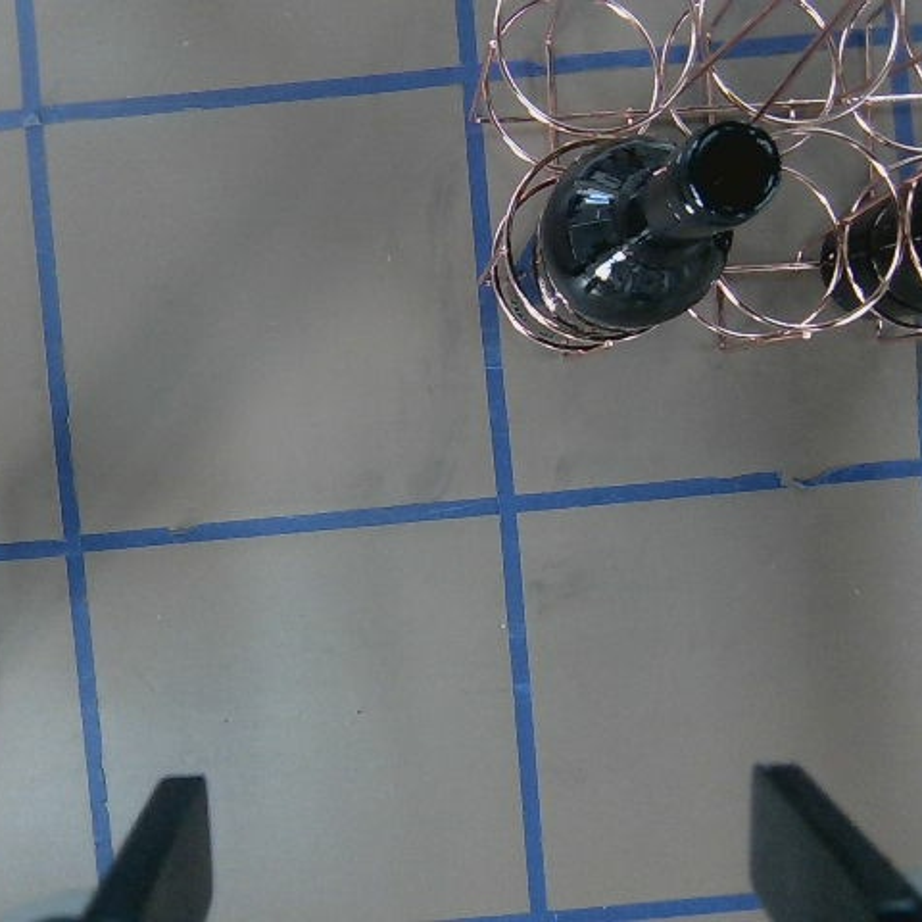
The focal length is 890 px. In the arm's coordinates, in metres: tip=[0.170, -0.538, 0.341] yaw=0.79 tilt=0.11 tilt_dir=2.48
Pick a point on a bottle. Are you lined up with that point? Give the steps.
Bottle: pixel (640, 216)
Where the gripper would land: (440, 576)
Gap right in the image ≈ 0.065 m
Gap up in the image ≈ 0.140 m
Image right, in the arm's axes = (cos(yaw), sin(yaw)) = (cos(0.79), sin(0.79)) = (0.704, 0.710)
Image up, in the arm's axes = (-sin(yaw), cos(yaw)) = (-0.710, 0.704)
Move = gap right × image right + gap up × image up = 0.065 × (0.704, 0.710) + 0.140 × (-0.710, 0.704) = (-0.054, 0.145) m
New position = tip + move = (0.170, -0.538) + (-0.054, 0.145) = (0.116, -0.393) m
Length of the move = √((-0.054)² + 0.145²) = 0.155 m
Lined up (within 0.02 m)? 0.155 ≥ 0.02, so no
